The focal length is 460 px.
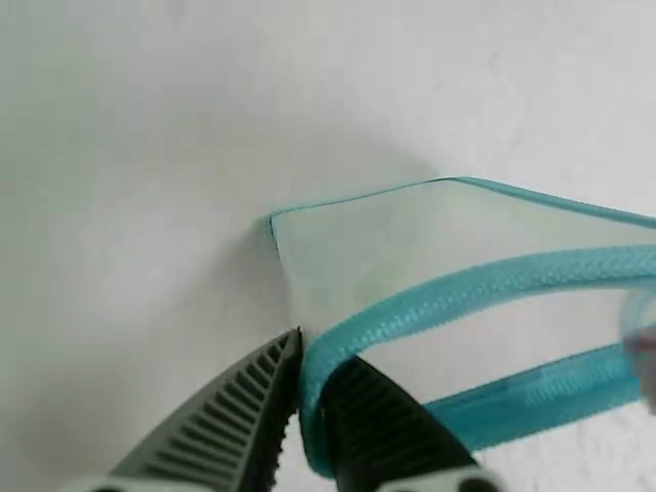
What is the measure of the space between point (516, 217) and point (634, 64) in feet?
0.49

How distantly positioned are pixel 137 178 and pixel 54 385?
0.13 metres

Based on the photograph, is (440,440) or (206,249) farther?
(206,249)

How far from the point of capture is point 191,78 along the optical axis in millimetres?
296

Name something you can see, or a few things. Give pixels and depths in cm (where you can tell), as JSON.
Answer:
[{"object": "white tabletop", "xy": [124, 154], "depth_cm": 29.1}, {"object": "clear teal-zippered plastic pouch", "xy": [410, 247]}]

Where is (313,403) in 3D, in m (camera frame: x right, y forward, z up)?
(-0.004, 0.114, -0.038)

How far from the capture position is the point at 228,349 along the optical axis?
0.930 ft

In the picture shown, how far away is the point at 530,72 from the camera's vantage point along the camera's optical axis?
30.5cm

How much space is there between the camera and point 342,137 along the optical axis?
29.7cm

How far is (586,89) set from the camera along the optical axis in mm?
306

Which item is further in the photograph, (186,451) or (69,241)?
(69,241)

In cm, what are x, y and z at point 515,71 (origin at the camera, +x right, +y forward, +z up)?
(12.2, 30.5, 11.6)

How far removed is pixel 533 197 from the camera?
0.29m

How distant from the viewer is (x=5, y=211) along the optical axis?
285 millimetres

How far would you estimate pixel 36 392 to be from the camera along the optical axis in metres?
0.28

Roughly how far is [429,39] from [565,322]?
0.656 ft

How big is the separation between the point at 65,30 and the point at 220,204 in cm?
15.1
